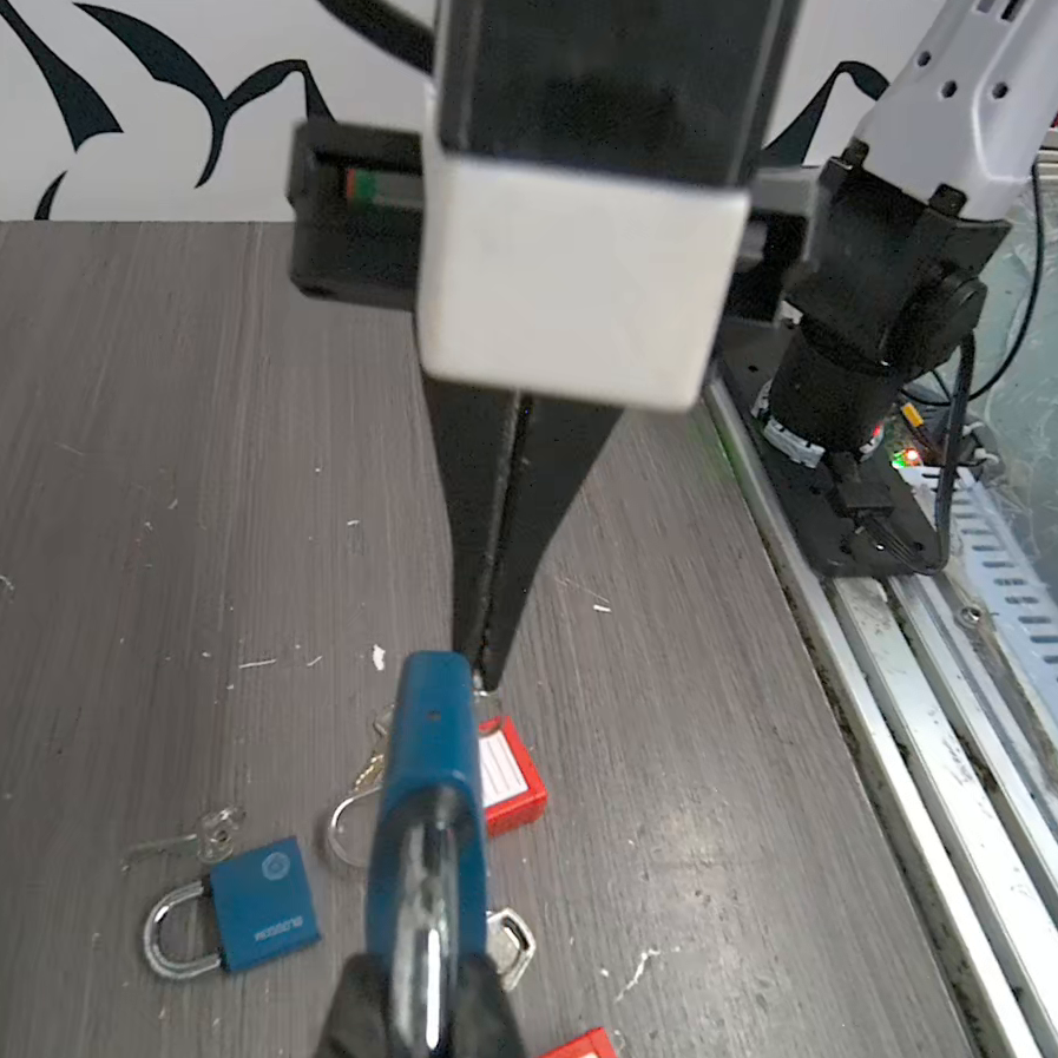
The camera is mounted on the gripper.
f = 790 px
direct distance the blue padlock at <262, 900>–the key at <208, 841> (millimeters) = 40
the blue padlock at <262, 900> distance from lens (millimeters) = 294
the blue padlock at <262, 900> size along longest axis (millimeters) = 66
